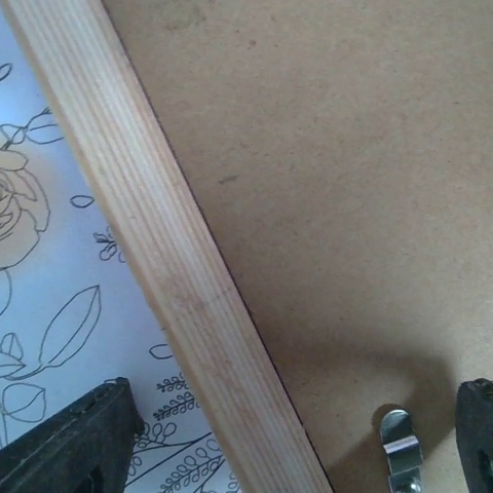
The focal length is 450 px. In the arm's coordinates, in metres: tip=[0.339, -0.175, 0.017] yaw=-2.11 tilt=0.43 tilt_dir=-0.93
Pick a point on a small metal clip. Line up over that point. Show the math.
Small metal clip: at (399, 452)
Spot straight below the gripper: (293, 405)
Offset right in the image ≈ 0.022 m
Offset up in the image ≈ -0.012 m
Image right, in the arm's axes = (cos(yaw), sin(yaw)) = (cos(-2.11), sin(-2.11)) = (-0.513, -0.858)
Image up, in the arm's axes = (-sin(yaw), cos(yaw)) = (0.858, -0.513)
Move = offset right × image right + offset up × image up = 0.022 × (-0.513, -0.858) + (-0.012) × (0.858, -0.513) = (-0.022, -0.013) m
Target = tip + move = (0.339, -0.175) + (-0.022, -0.013) = (0.317, -0.188) m
Length of the move = √((-0.022)² + (-0.013)²) = 0.026 m
Lined up before the move (within 0.02 m)? 0.026 ≥ 0.02, so no
